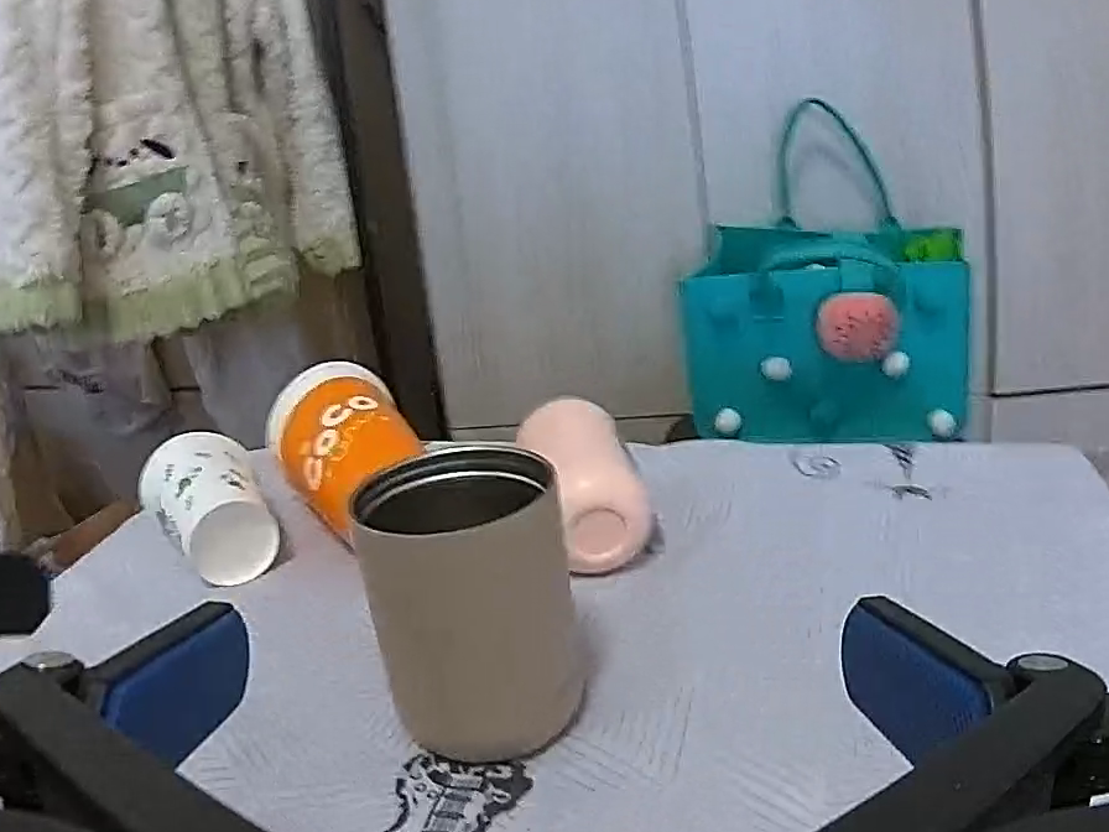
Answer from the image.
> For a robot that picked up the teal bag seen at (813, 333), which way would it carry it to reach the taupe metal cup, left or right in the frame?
Left.
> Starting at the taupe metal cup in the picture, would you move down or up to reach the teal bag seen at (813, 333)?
Up.
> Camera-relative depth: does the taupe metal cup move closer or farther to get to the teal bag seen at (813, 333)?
Farther.
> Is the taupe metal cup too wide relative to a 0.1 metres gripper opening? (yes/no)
No.
